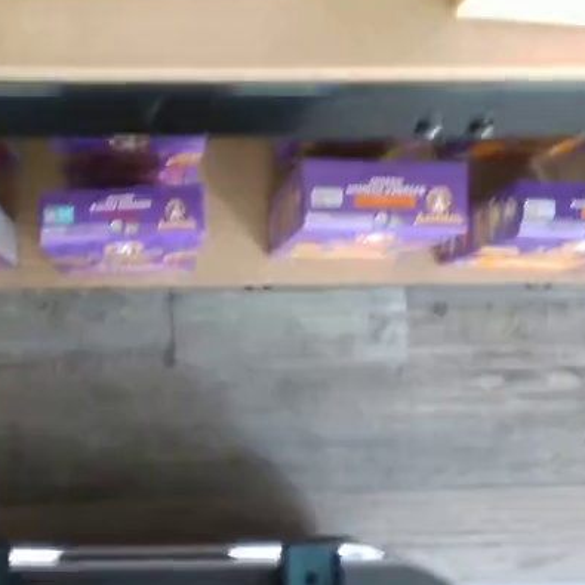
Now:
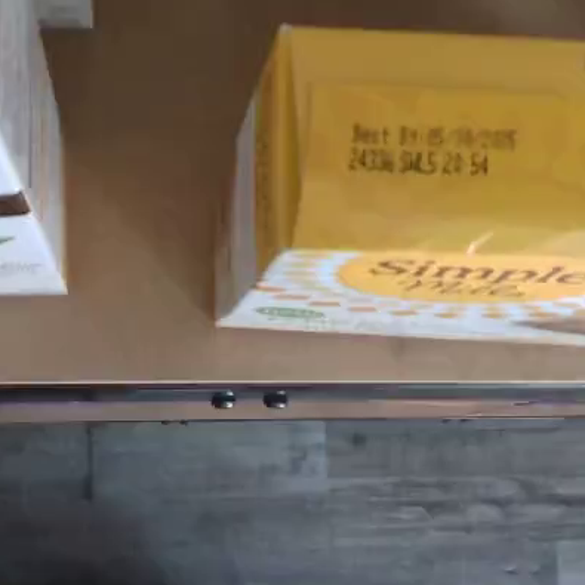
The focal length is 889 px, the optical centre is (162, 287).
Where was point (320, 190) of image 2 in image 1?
out of view
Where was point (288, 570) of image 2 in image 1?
[367, 435]
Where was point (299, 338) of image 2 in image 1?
[538, 28]
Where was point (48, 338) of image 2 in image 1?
[285, 27]
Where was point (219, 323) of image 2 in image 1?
[463, 7]
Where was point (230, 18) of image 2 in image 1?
out of view
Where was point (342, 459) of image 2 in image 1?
[423, 329]
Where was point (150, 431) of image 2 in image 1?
[230, 301]
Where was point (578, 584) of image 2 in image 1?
out of view
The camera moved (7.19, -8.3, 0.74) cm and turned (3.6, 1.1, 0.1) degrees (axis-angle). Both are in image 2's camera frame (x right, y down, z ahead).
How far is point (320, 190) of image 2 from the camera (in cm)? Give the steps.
In image 1: out of view, so can't triangulate
Estimated depth ≈ 16.1 cm
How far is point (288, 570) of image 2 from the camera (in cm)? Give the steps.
In image 1: (367, 435)
Lens distortion: small
Without the rotation = (367, 435) rotated by (-3.6, -1.1, -0.1) degrees = (352, 492)
Disparity in y = 492 - 570 = -78 px
Pixels from centre = 492 - 287 = 205 px
Depth = (focal length * move down - pixels from centre * move ahead) / disparity = (889 * (-8.3) - 205 * 0.74) / (-78) = (-7378.7 - 151.7) / (-78) = -7530.4 / (-78) = 96.5 cm
